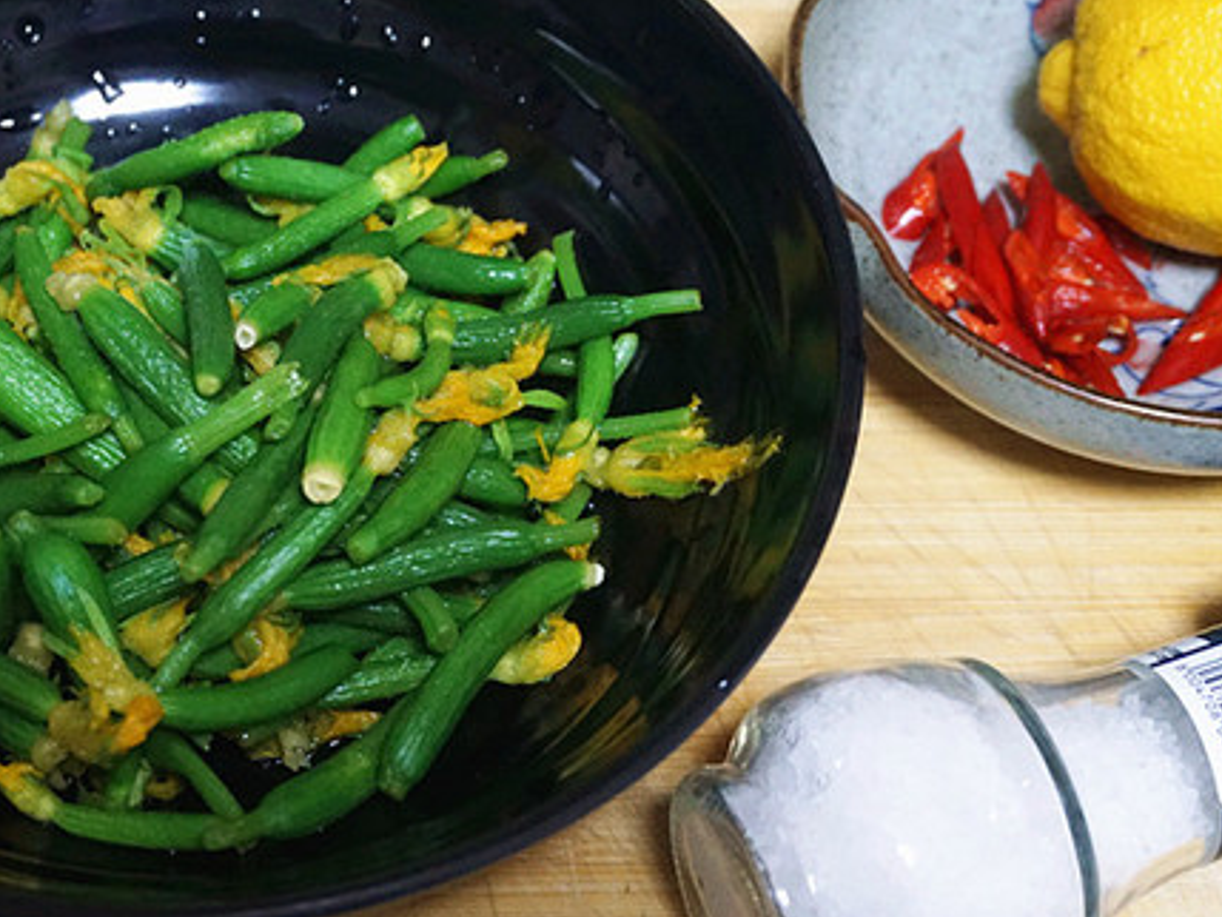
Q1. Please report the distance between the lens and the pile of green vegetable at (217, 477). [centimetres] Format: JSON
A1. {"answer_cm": 39.5}

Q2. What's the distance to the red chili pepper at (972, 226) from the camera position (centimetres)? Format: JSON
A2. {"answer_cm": 45.2}

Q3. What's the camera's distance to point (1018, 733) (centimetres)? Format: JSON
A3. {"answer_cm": 37.6}

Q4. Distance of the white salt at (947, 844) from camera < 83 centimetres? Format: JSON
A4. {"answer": true}

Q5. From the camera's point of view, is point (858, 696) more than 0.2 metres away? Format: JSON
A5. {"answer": true}

